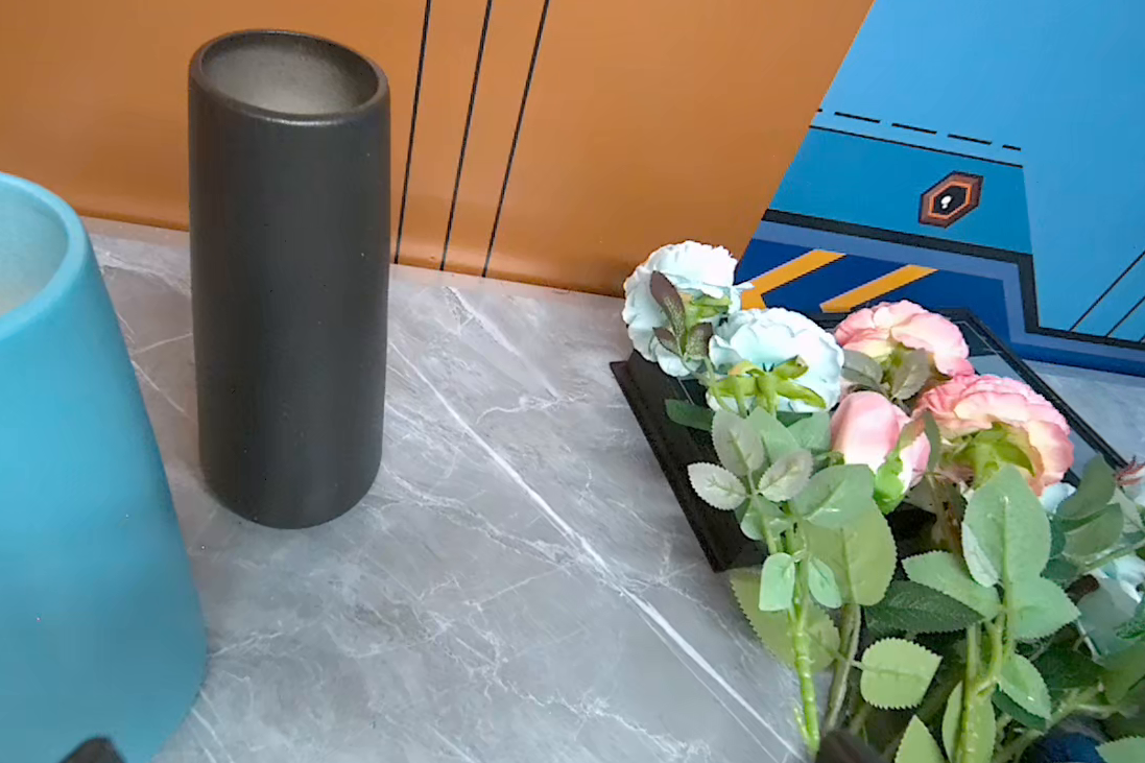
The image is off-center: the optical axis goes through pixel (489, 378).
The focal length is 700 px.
**Give the position of the black cylinder vase in the camera frame (x right, y down, z forward), in m.**
[-0.070, -0.034, 0.266]

